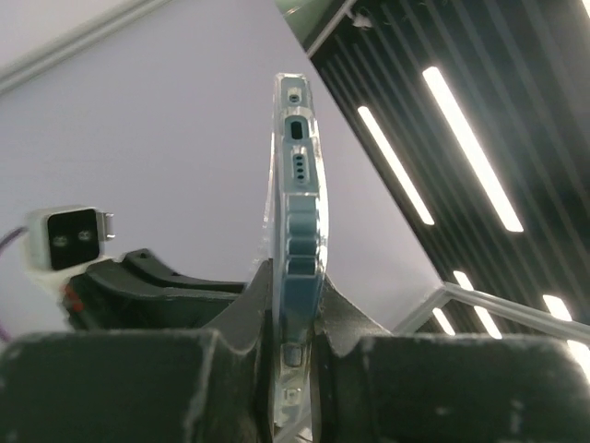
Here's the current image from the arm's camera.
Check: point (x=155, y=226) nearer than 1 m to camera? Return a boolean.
True
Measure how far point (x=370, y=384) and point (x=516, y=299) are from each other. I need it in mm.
3253
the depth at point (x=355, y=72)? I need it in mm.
2777
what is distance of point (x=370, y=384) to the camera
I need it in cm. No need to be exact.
3
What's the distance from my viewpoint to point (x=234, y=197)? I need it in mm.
877
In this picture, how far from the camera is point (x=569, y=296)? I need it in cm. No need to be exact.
228
